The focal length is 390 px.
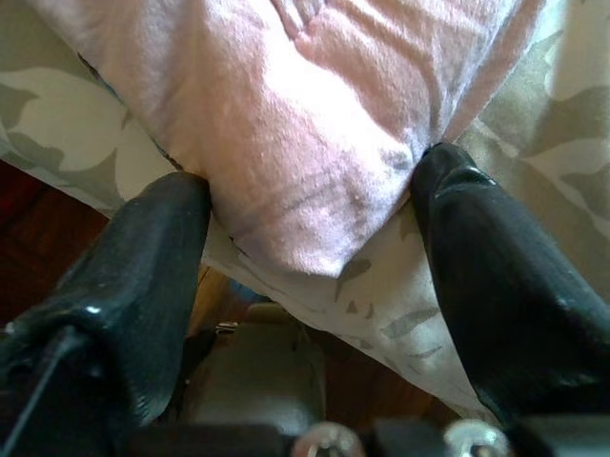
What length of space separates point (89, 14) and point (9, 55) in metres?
0.044

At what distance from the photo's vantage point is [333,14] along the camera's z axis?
0.252ft

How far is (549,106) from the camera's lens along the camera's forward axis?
0.091 m

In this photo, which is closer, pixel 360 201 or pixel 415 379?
pixel 360 201

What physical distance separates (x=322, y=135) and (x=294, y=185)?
0.037ft

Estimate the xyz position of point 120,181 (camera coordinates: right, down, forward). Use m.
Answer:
(-0.054, -0.013, 0.113)

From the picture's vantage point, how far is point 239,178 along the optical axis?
0.259 feet

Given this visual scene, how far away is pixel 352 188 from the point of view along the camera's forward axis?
8.0 centimetres

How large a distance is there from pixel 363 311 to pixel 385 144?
5.7cm

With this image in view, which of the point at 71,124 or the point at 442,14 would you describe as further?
the point at 71,124

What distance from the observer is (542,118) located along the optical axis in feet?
0.302

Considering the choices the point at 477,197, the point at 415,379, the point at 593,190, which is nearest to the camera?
the point at 477,197

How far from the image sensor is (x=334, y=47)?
78 millimetres

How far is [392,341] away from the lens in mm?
119

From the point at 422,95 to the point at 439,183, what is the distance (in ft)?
0.063

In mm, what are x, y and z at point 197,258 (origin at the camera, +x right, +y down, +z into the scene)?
(-22, 7, 78)

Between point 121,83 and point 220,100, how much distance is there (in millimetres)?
25

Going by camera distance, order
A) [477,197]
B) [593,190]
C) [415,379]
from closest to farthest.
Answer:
[477,197] < [593,190] < [415,379]

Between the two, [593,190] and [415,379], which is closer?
[593,190]

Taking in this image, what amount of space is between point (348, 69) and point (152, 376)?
0.225ft

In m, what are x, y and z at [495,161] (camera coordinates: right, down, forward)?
(0.050, -0.017, 0.097)

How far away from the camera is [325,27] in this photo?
0.253 feet

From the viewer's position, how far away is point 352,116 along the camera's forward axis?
0.079 metres
